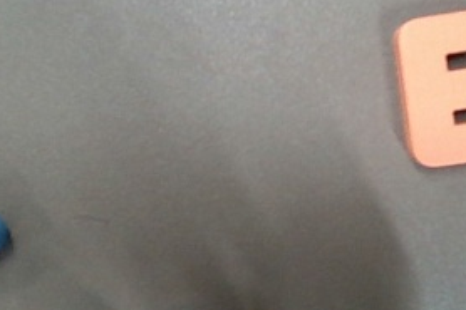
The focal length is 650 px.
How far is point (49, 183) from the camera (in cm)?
14.9
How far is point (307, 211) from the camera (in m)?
0.148
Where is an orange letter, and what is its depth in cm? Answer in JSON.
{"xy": [436, 89], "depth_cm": 13.6}
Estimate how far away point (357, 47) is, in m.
0.144
